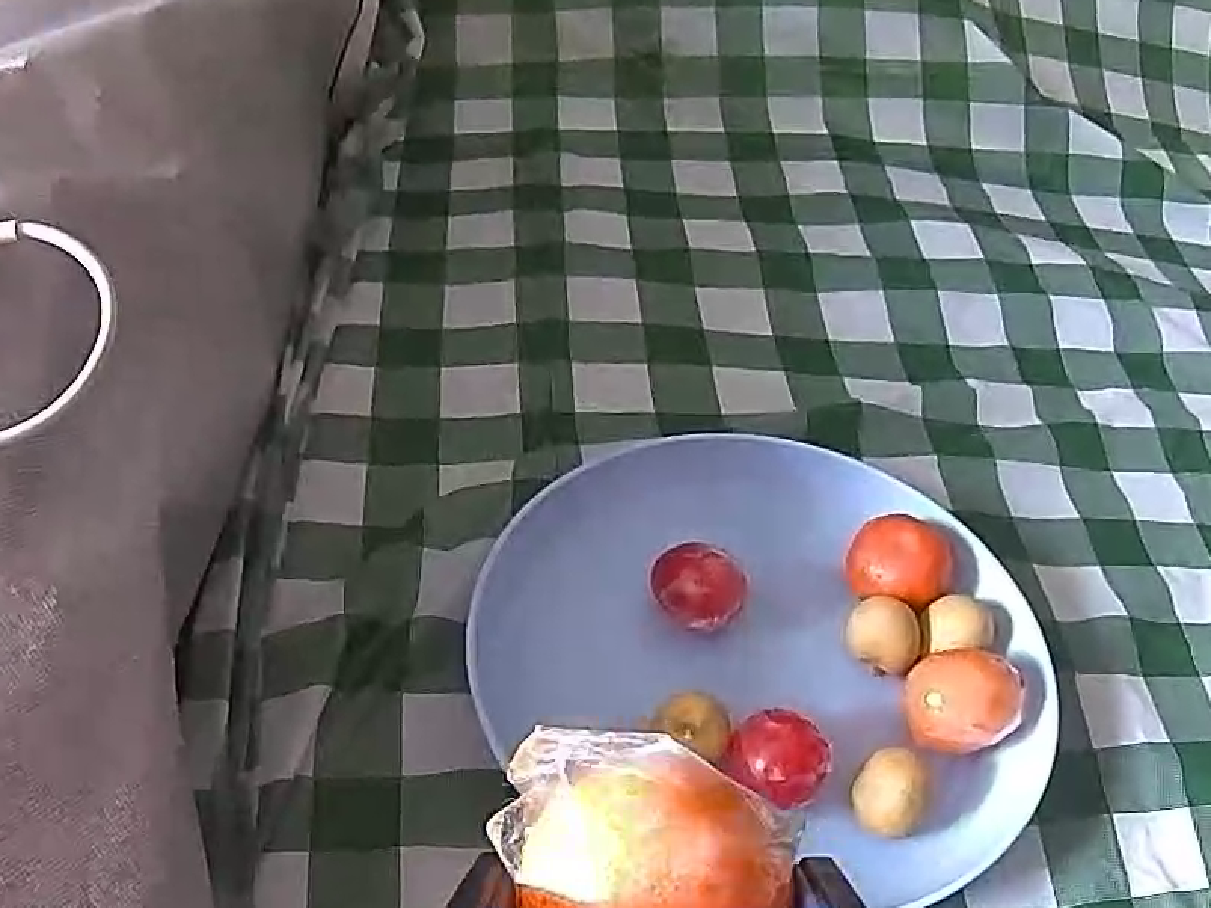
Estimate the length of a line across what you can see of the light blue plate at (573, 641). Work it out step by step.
True size: about 19.8 cm
Edges: (500, 537), (1051, 764)
Apparent size = sqrt((1051 - 500)^2 + (764 - 537)^2) = 596 px
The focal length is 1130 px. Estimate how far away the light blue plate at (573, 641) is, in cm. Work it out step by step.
Depth = focal length * true size / apparent size = 1130 * 19.8 / 596 = 37.5 cm
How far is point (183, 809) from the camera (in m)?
0.255
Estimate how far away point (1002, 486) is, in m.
0.461
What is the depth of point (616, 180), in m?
0.564
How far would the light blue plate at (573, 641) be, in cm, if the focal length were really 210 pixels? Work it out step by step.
Depth = focal length * true size / apparent size = 210 * 19.8 / 596 = 7.0 cm
